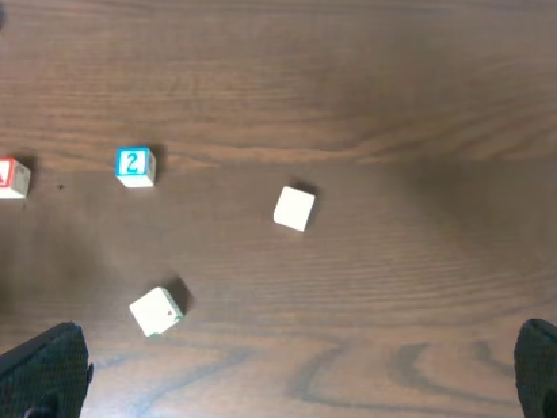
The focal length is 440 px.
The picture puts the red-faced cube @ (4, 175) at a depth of 41.0 centimetres.
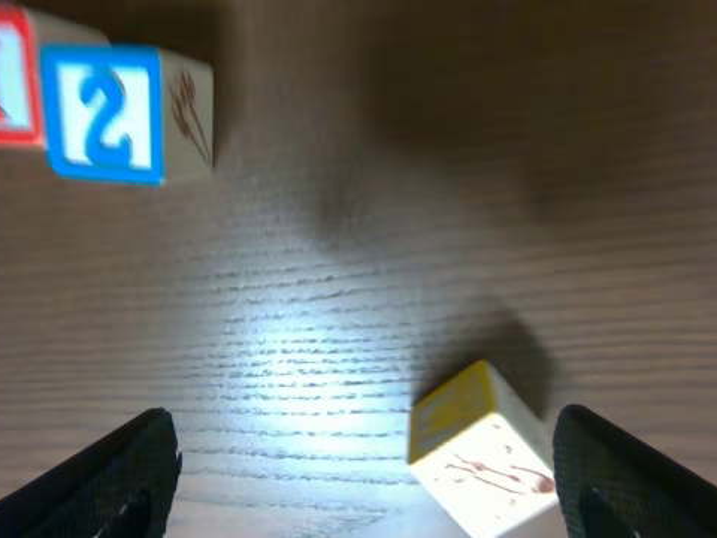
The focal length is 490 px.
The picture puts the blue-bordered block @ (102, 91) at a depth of 10.9 centimetres.
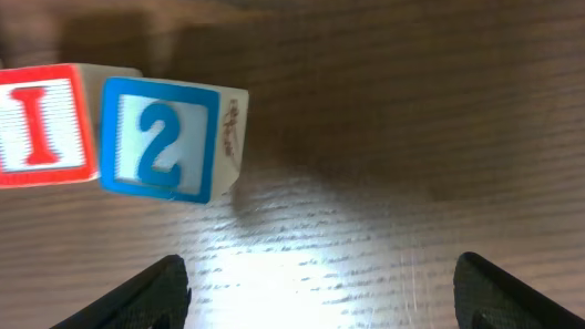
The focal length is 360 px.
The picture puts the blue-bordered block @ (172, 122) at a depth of 8.7 centimetres.
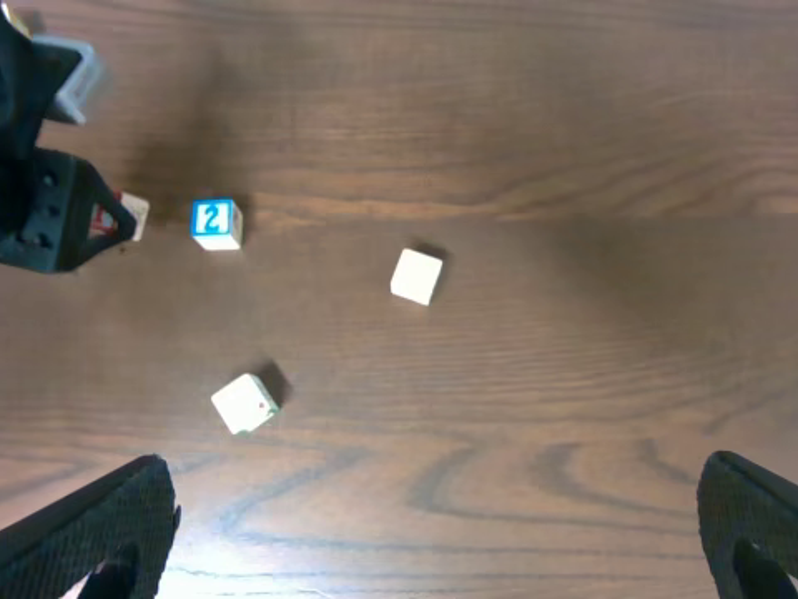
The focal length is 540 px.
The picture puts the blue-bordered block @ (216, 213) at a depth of 40.5 centimetres.
